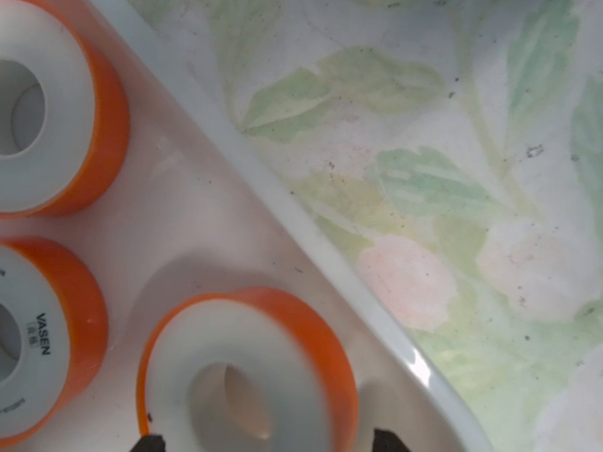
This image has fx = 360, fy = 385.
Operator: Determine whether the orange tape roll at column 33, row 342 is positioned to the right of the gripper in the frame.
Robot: no
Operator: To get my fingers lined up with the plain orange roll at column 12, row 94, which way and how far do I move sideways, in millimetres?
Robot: left by 96 mm
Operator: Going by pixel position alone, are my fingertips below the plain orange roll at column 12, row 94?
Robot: yes
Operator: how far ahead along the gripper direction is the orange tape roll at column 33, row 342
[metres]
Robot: 0.031 m
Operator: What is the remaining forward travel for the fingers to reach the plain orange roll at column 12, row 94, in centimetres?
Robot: 8.1 cm
